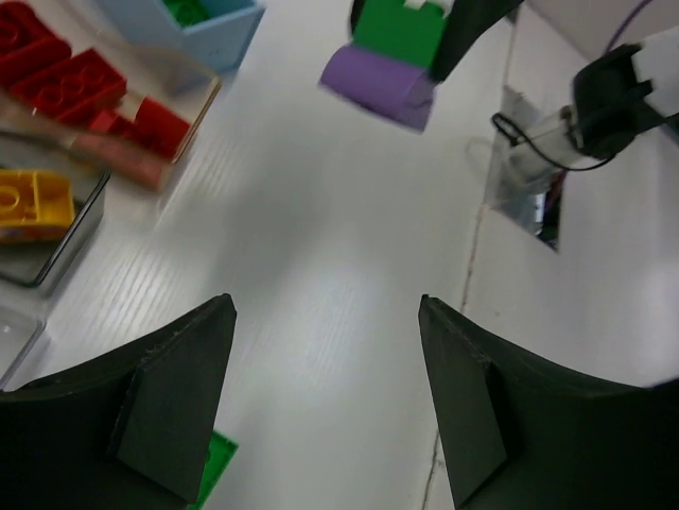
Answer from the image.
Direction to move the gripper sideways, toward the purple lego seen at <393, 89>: right.
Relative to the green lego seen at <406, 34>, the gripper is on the left.
